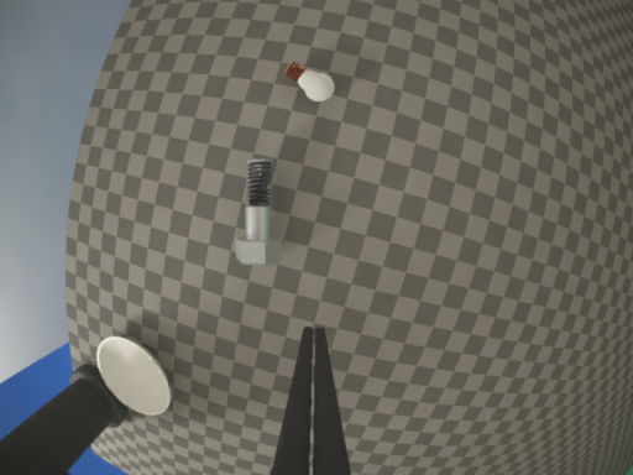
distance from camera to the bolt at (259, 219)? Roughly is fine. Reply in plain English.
The distance from the camera to the bolt at (259, 219) is 21 cm.
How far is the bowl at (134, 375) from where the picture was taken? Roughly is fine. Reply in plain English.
The bowl at (134, 375) lies at roughly 26 cm from the camera.
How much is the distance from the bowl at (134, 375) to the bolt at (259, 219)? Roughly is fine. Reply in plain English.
The 3D distance between the bowl at (134, 375) and the bolt at (259, 219) comes to 24 cm.
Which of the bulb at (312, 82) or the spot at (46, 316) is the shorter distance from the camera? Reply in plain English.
In this photo, of the bulb at (312, 82) and the spot at (46, 316), the one closer to the camera is the bulb at (312, 82).
